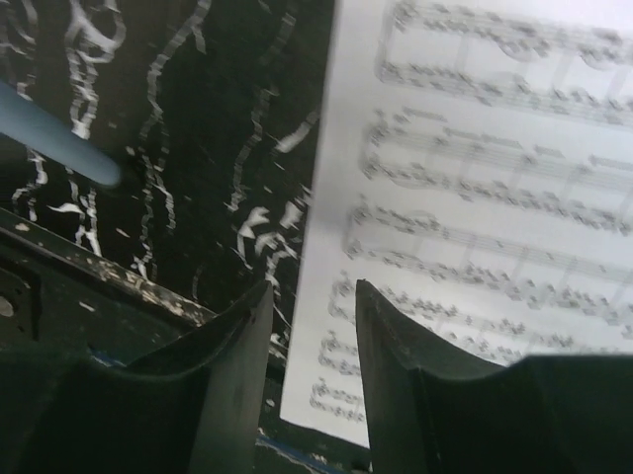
Could you check which is nearer to the camera, the spot at pixel <611, 75> or the spot at pixel <241, 390>?
Answer: The spot at pixel <241, 390>.
Identify the one closer to the camera: the spot at pixel <56, 193> or the spot at pixel <45, 50>.
Answer: The spot at pixel <45, 50>.
Looking at this photo, is the spot at pixel <343, 290> or the spot at pixel <335, 163> farther from where the picture was taken?
Answer: The spot at pixel <343, 290>.
Depth of the spot at pixel <537, 175> from the viewer, in centimetres?
Answer: Approximately 16.2cm.
